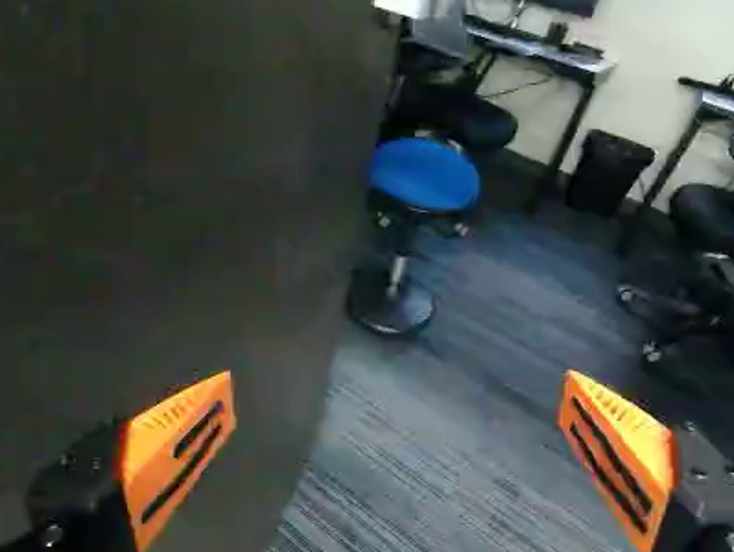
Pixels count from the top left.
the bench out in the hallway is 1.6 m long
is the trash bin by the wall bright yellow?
no, it's black

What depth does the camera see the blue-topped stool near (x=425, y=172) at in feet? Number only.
3.9

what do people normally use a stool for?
sitting on

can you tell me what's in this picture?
an office-like room with a blue-topped stool, desks, black chairs and a dark bin on a grey-blue carpet, seen between two orange gripper fingers with a big dark surface on the left.

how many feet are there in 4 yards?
there are 12 feet in 4 yards.

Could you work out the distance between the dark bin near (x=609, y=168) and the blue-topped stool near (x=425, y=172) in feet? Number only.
5.6

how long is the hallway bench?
1.6 m

